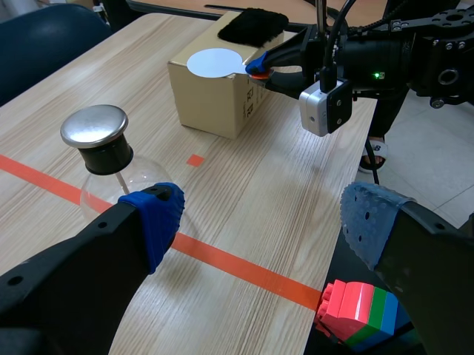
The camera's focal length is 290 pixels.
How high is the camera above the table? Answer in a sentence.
It's 0.292 meters up.
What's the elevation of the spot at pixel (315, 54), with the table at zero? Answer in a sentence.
Its height is 0.149 meters.
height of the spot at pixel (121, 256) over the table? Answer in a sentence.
It's 0.209 meters up.
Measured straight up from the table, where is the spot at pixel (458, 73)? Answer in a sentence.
Its height is 0.158 meters.
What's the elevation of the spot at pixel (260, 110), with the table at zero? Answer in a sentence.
It's 0.000 meters up.
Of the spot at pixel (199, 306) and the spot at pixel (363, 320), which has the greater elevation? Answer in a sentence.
The spot at pixel (363, 320) is higher.
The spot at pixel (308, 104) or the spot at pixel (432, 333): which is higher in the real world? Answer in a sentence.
It's the spot at pixel (432, 333).
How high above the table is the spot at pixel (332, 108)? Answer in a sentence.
Its height is 0.134 meters.
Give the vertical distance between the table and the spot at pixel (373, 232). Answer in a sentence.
It's 0.197 meters up.
